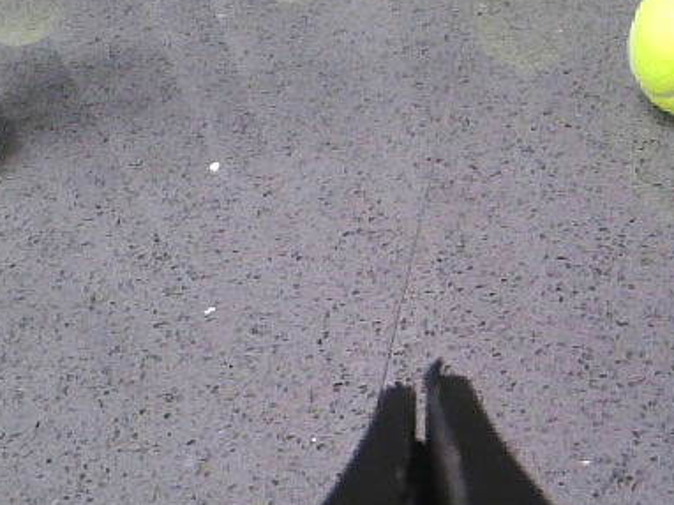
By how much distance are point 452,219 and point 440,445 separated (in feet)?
0.904

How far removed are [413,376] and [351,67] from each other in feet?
0.675

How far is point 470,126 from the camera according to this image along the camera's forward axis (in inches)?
16.02

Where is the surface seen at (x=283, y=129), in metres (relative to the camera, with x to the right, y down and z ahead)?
(-0.027, -0.061, 0.435)

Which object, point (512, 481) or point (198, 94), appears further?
point (198, 94)

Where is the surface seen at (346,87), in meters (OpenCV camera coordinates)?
(0.005, -0.086, 0.449)

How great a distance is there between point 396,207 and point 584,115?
0.101 m

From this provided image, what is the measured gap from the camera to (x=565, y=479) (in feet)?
0.904

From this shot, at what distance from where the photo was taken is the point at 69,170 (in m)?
0.448

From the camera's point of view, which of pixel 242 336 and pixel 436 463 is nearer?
pixel 436 463

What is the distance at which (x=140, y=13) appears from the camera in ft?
1.801

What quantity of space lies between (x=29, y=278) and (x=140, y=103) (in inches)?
4.91

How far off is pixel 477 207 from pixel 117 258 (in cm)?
16.0

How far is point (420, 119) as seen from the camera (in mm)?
418

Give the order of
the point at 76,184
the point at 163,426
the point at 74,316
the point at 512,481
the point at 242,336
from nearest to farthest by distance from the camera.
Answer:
the point at 512,481 → the point at 163,426 → the point at 242,336 → the point at 74,316 → the point at 76,184

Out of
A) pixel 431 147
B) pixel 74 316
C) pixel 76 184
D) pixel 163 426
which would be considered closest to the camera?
pixel 163 426

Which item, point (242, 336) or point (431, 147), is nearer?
point (242, 336)

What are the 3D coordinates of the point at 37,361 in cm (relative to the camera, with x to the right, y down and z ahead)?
(-11.8, 4.3, 36.2)

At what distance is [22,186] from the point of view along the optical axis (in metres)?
0.447

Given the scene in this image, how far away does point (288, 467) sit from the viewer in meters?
0.302

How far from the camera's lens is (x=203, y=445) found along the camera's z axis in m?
0.316

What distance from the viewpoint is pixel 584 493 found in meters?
0.271

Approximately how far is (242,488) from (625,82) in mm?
255
